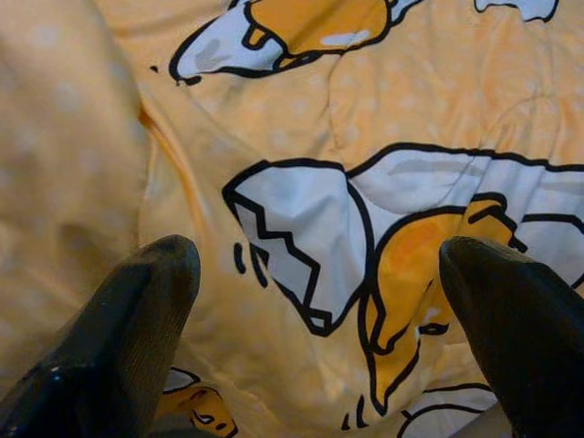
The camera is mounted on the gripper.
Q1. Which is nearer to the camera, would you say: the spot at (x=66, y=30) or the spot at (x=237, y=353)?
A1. The spot at (x=66, y=30).

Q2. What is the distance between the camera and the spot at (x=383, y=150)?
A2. About 246 mm.

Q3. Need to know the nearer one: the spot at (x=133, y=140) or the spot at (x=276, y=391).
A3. The spot at (x=133, y=140).

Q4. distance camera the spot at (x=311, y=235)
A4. About 228 mm.

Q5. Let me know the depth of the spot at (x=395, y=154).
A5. About 246 mm.

